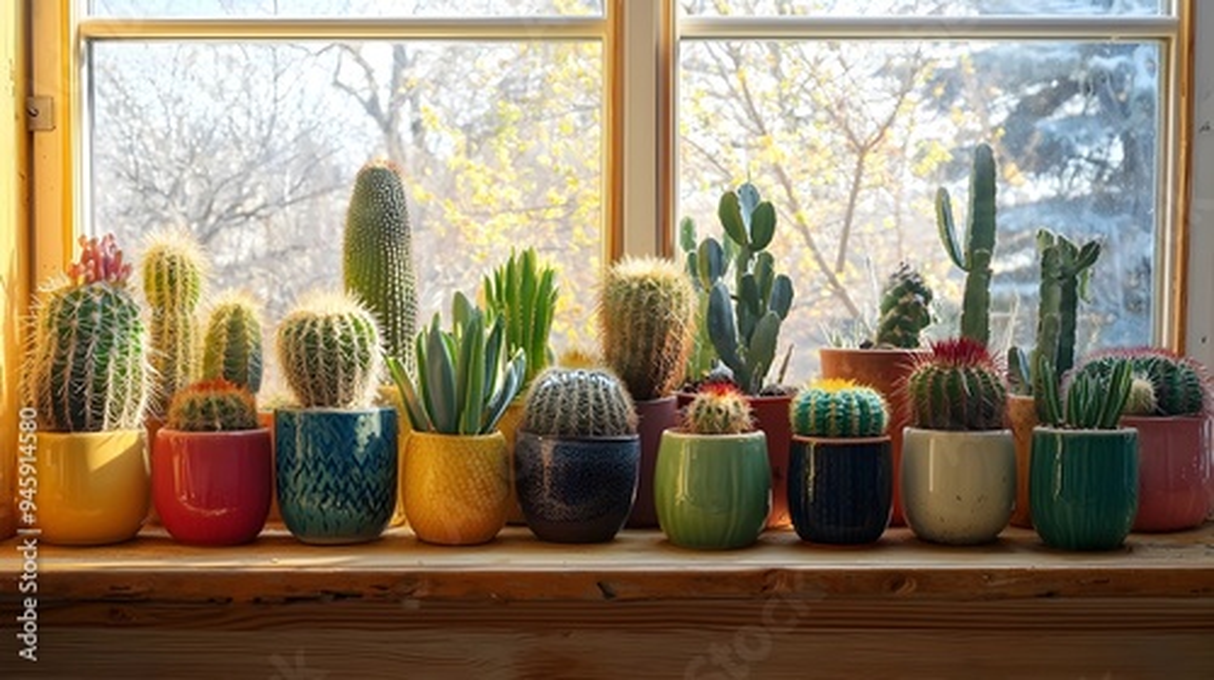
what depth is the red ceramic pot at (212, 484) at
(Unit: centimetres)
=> Somewhere near 160.4 cm.
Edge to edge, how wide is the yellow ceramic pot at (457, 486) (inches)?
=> It's about 3.2 in across.
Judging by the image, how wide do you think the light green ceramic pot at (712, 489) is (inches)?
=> I'd put it at 3.6 in.
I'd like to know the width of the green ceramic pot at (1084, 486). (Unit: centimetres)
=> That'd be about 8.3 cm.
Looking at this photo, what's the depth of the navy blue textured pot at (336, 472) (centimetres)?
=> 160.8 cm.
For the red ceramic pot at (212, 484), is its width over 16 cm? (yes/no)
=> no
